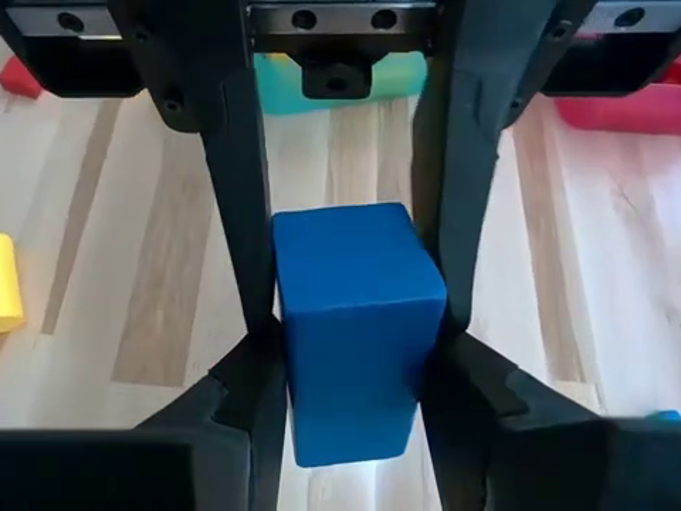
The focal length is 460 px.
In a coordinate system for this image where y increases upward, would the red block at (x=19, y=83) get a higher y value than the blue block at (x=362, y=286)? yes
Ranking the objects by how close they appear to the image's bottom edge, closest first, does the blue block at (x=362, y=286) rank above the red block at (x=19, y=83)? yes
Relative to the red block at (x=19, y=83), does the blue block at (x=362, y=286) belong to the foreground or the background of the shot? the foreground
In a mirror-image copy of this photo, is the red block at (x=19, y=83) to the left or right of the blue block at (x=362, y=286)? right
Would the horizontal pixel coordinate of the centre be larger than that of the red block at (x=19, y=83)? yes
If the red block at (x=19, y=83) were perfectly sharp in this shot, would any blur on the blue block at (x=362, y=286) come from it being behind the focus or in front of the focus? in front of the focus
